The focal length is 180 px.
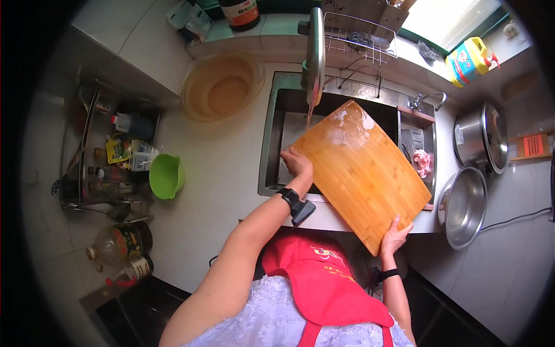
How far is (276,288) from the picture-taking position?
24.8cm

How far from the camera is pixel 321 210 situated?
21.70 inches

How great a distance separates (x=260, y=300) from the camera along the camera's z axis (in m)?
0.195

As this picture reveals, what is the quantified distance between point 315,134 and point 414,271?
117.2cm

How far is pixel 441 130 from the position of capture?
548 millimetres

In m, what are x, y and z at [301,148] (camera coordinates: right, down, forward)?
(0.029, -0.108, 0.572)

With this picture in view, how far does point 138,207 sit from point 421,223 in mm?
1092

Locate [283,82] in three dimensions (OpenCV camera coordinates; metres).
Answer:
(-0.034, -0.348, 0.562)

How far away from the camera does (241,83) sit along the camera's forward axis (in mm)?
552

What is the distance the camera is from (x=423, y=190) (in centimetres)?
50.8

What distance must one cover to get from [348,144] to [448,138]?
1.666 ft

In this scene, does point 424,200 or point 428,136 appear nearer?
point 424,200

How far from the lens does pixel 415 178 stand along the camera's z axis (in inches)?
20.44

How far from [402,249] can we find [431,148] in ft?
3.213

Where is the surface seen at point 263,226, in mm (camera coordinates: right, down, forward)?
(-63, 98, 374)

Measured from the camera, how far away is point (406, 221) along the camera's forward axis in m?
0.510

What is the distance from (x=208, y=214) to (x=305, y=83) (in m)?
0.557

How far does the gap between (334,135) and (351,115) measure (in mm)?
102

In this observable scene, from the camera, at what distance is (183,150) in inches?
22.39
